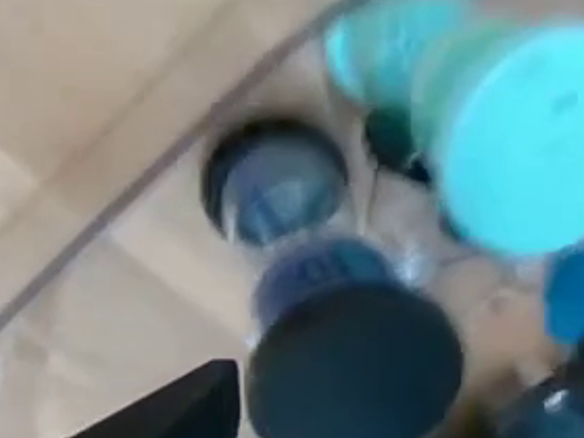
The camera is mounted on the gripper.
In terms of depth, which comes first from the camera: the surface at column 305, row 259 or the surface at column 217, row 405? The surface at column 217, row 405.
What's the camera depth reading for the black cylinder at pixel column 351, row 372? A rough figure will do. 14 centimetres.
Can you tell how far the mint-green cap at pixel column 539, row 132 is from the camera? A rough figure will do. 12 centimetres.
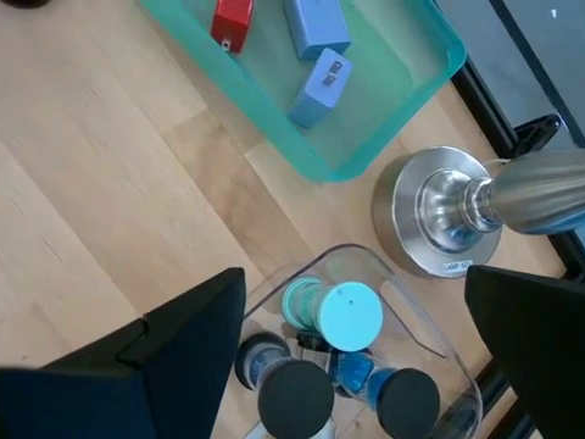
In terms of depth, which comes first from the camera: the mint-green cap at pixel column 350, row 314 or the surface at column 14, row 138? The mint-green cap at pixel column 350, row 314.
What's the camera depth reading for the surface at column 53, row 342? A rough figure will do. 29 centimetres.
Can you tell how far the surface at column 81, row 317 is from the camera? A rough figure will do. 30 centimetres.
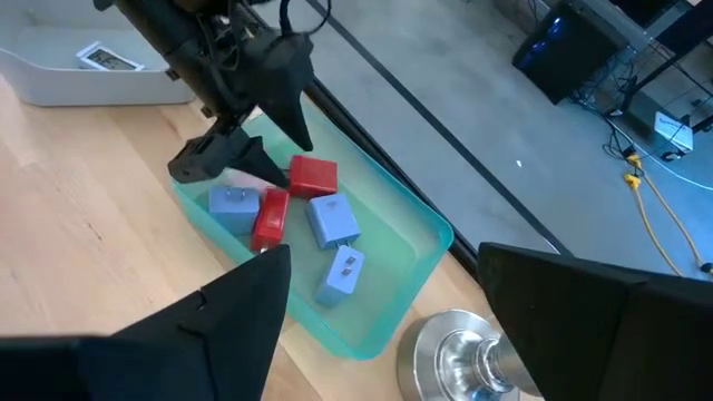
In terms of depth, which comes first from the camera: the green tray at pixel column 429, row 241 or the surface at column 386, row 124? The green tray at pixel column 429, row 241.
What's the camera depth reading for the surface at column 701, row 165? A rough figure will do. 274 centimetres.
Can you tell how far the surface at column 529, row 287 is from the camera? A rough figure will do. 8 centimetres.
